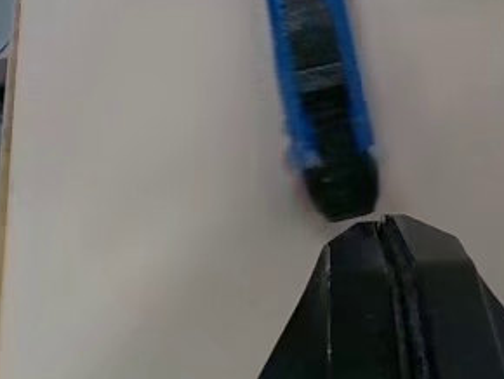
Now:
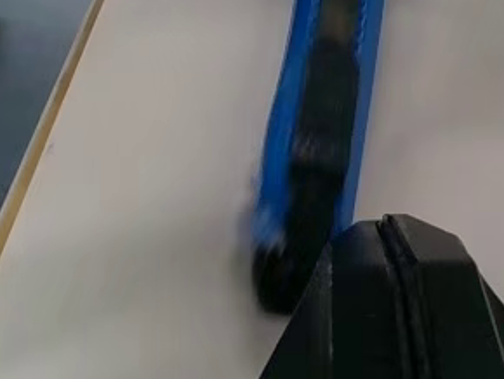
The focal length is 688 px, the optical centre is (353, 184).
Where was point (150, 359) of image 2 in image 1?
[232, 311]
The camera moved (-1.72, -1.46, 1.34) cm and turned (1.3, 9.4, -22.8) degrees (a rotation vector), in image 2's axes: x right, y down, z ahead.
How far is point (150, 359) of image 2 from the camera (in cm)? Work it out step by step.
Match in image 1: (232, 311)
Lens distortion: small
Without the rotation = (232, 311) rotated by (-1.3, -9.4, 22.8) degrees = (67, 251)
Disparity in y = 251 - 359 = -108 px
Pixels from centre = 251 - 184 = 67 px
Depth = (focal length * move down - pixels from centre * move ahead) / disparity = (688 * (-1.46) - 67 * 1.34) / (-108) = (-1004.48 - 89.78) / (-108) = -1094.26 / (-108) = 10.1 cm
